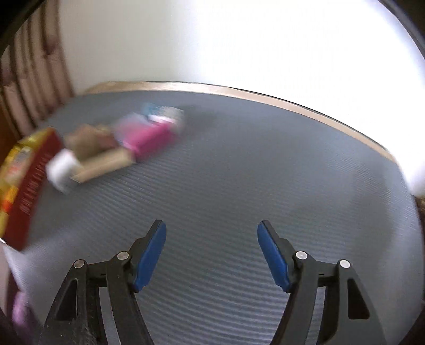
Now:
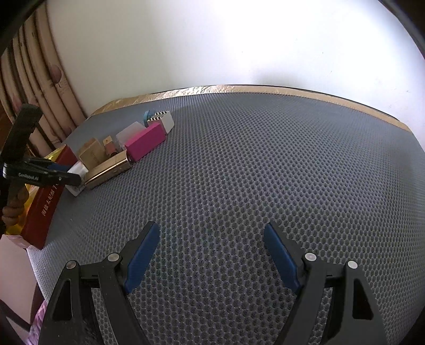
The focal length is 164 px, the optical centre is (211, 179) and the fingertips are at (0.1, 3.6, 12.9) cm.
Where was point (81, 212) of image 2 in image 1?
[69, 210]
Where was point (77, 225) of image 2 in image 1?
[65, 224]
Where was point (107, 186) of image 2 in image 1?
[99, 183]
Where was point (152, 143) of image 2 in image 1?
[155, 142]
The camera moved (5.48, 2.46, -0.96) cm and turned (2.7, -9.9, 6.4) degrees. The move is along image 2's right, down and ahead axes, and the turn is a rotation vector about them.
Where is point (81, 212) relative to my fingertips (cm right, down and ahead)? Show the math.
Same point in image 1: (69, 210)
Lens distortion: too large to triangulate
Estimated depth ≈ 18.3 cm
Right of the camera ≈ -19.3 cm
Down from the camera ≈ 4.9 cm
From the fingertips = (right, down, depth) - fingertips = (-19.3, 4.9, 18.3) - (0.1, 3.6, 12.9) = (-19.4, 1.3, 5.4) cm
Between the fingers? no
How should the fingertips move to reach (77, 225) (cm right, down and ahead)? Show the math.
Same point in image 1: (65, 224)
Lens distortion: too large to triangulate
Estimated depth ≈ 17.1 cm
Right of the camera ≈ -19.6 cm
Down from the camera ≈ 6.7 cm
From the fingertips = (right, down, depth) - fingertips = (-19.6, 6.7, 17.1) - (0.1, 3.6, 12.9) = (-19.7, 3.1, 4.2) cm
Between the fingers? no
